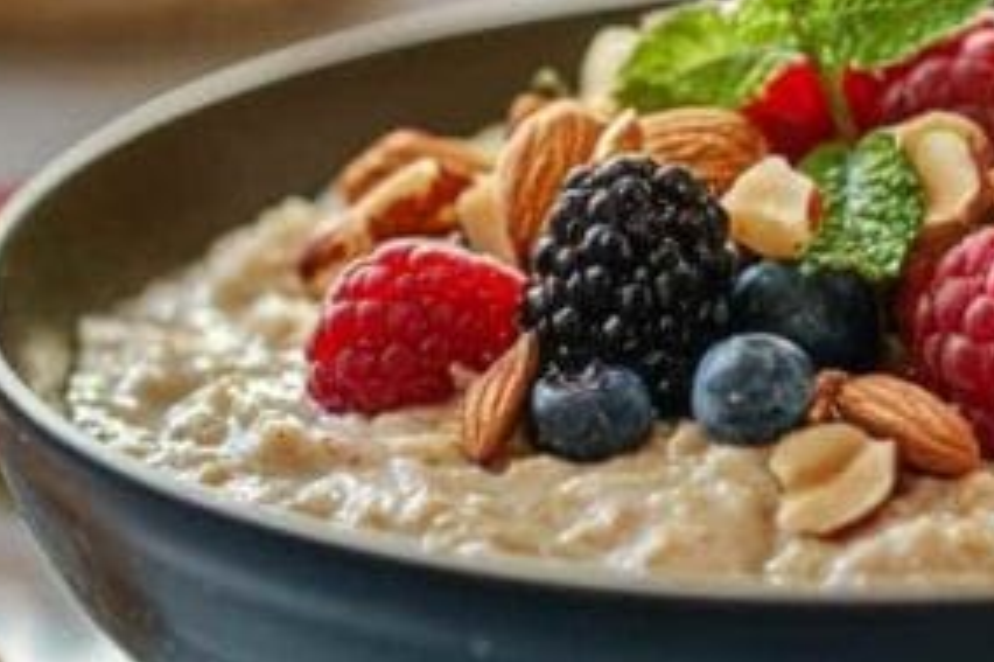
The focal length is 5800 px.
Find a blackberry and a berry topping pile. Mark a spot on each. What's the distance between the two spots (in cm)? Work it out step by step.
Blackberry: pixel (631, 274), depth: about 53.6 cm
Berry topping pile: pixel (848, 236), depth: about 54.3 cm
Difference in the image plane: about 2.0 cm
Depth difference = 54.3 - 53.6 = 0.7 cm
Distance = sqrt(difference in the image plane^2 + depth difference^2) = sqrt(2.0^2 + 0.7^2) = 2.1 cm
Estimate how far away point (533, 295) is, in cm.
54.8
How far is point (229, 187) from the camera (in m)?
0.617
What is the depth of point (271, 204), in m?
0.622
